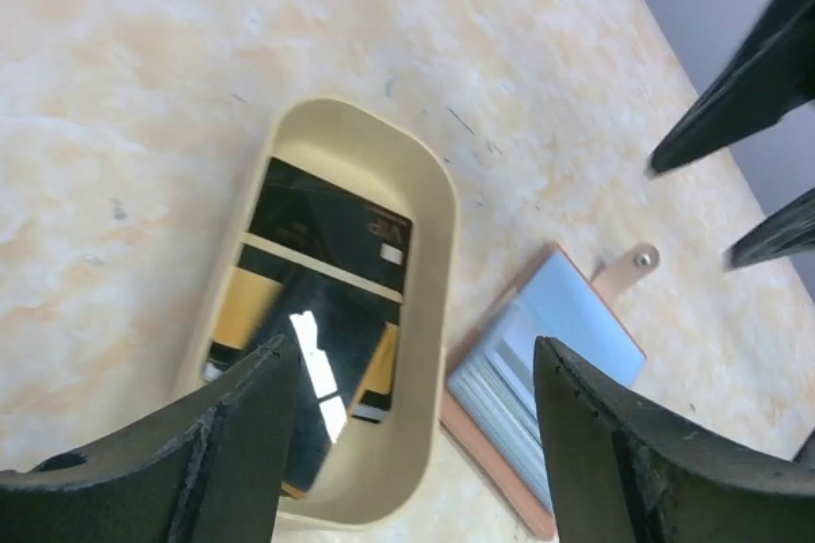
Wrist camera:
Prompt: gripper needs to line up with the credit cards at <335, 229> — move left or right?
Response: left

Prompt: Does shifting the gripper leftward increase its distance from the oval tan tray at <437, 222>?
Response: Yes.

